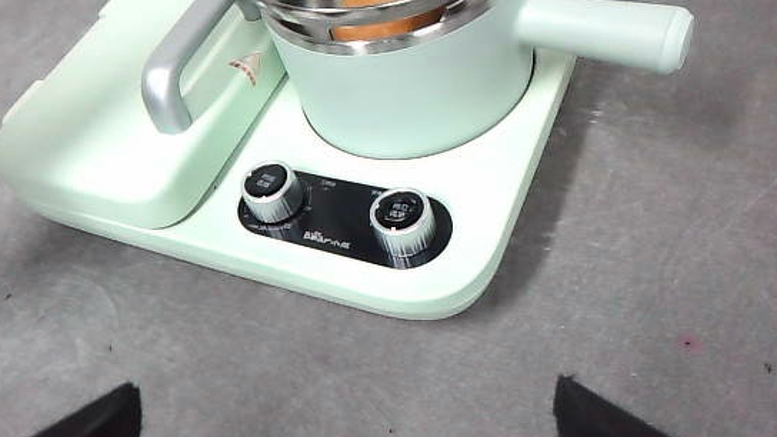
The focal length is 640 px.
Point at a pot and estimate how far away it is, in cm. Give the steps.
Location: (416, 93)
Edge pixels: (170, 32), (692, 32)
Span in pixels = 692 − 170 = 522 px
Actual span ≈ 28.5 cm
Depth = focal length × actual span / span in pixels = 640 × 28.5 / 522 = 34.9 cm
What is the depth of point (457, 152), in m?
0.382
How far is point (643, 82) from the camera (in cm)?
45.1
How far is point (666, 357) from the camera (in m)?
0.340
